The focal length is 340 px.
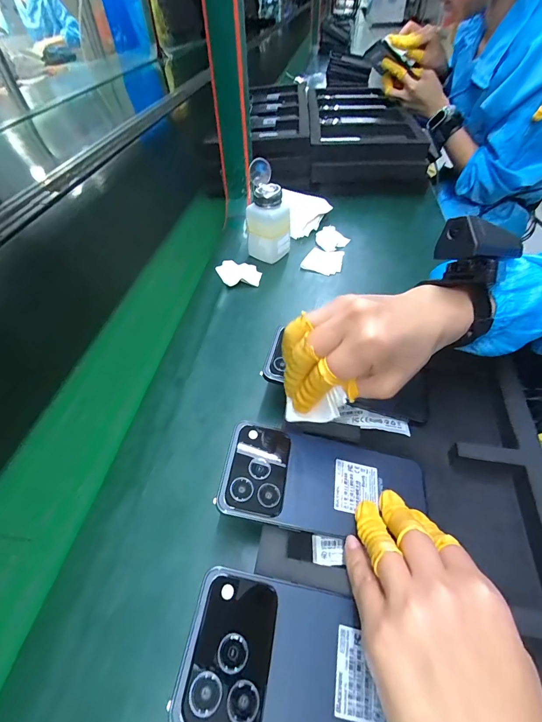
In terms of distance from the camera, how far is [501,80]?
612 millimetres

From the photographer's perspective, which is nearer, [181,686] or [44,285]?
[181,686]

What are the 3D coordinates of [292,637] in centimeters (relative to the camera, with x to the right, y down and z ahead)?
(1.3, 16.7, 20.5)

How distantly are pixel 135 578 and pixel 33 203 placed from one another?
0.774m

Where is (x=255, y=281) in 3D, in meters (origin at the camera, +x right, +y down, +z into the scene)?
(-0.023, -0.117, 0.496)

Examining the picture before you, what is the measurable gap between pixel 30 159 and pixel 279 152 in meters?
2.169

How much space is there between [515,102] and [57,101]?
7.459ft

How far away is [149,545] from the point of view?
274 millimetres

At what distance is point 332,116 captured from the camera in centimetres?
76.8

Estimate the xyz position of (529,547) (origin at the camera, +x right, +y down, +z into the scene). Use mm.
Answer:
(197, 142, 259)

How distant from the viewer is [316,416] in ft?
0.877

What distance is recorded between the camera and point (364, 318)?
22.3 cm

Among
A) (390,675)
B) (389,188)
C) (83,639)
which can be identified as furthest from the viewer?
(389,188)

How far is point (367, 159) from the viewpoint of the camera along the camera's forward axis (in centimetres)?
62.8

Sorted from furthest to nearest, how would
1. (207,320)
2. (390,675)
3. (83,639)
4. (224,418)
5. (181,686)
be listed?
(207,320) → (224,418) → (83,639) → (181,686) → (390,675)

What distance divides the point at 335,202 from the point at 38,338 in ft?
2.134

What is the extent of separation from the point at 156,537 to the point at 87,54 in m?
2.686

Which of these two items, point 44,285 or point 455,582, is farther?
point 44,285

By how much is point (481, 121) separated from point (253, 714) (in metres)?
0.929

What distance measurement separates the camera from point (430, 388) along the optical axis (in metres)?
0.348

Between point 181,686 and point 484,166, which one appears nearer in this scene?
point 181,686

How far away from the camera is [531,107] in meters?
0.610

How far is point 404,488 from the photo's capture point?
0.275m
